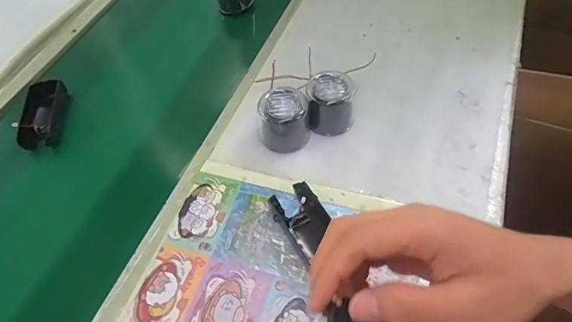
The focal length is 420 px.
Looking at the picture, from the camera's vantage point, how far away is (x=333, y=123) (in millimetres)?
497

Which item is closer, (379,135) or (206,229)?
(206,229)

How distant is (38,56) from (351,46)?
47.7 cm

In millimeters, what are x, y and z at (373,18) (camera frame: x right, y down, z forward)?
(130, -212, 623)

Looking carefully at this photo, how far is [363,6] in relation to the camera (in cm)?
64.8

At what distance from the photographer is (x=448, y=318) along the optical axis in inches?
8.41

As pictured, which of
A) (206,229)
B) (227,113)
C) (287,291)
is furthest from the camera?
(227,113)

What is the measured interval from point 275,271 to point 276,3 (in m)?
0.79

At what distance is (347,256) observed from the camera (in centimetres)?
22.1

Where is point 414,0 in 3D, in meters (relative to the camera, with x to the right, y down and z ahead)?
(0.198, -0.248, 0.646)

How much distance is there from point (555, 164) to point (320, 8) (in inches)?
20.01

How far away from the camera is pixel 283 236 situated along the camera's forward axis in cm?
42.8

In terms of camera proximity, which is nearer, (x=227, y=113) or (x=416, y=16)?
(x=227, y=113)

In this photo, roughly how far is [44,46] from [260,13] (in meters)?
0.48

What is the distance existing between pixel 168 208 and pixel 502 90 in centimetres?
43.6

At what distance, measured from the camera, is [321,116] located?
1.622 ft

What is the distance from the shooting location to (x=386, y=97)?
0.53 meters

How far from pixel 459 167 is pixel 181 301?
1.074 feet

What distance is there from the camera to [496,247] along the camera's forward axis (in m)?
0.22

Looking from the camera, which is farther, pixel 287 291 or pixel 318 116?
pixel 318 116

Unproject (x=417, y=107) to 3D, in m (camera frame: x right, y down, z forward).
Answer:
(0.164, -0.067, 0.524)

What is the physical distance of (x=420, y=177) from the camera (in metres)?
0.47

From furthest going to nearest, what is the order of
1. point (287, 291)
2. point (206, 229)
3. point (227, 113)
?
1. point (227, 113)
2. point (206, 229)
3. point (287, 291)
